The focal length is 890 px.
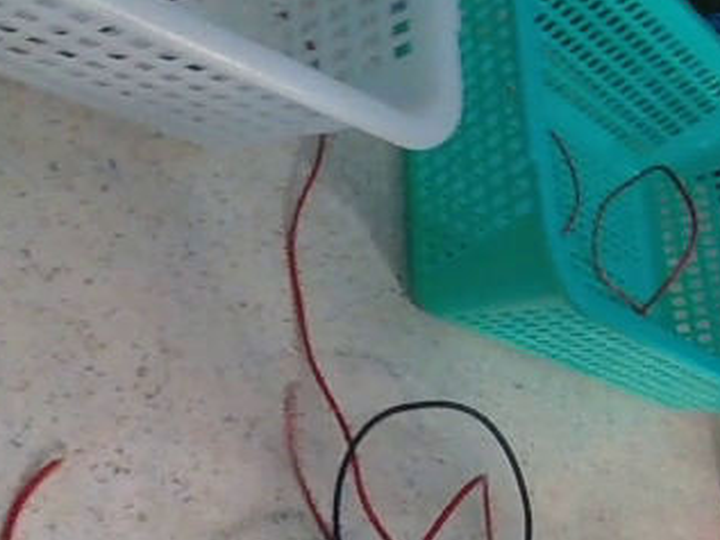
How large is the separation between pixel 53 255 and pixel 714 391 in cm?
39.4

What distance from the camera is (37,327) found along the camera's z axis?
301mm

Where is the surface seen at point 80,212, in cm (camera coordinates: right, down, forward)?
(-10.6, -2.2, 33.0)

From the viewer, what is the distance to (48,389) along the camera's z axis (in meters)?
0.30

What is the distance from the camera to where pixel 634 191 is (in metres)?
0.70

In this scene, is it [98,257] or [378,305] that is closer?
[98,257]

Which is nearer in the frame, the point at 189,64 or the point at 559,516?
the point at 189,64

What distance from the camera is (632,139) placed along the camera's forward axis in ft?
2.26

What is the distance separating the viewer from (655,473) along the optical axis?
0.60 m

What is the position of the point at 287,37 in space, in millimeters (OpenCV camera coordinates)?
(-32, -99, 385)

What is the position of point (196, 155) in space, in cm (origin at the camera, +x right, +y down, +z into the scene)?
(-7.1, -4.9, 38.3)

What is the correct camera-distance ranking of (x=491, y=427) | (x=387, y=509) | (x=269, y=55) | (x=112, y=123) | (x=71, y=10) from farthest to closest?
(x=491, y=427) → (x=387, y=509) → (x=112, y=123) → (x=269, y=55) → (x=71, y=10)

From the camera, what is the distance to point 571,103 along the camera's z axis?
25.24 inches

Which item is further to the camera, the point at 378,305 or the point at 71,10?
the point at 378,305

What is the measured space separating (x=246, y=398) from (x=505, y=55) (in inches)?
7.83

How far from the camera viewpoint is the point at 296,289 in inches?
15.79

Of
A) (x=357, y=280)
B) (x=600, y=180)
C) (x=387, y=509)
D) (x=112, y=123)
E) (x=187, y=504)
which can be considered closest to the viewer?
(x=187, y=504)

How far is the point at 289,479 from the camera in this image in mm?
365

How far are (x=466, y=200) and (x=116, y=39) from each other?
210mm

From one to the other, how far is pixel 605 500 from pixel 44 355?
375 mm

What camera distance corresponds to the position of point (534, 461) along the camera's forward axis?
1.645ft

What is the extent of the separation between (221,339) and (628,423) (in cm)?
34.0

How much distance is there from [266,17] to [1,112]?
130mm
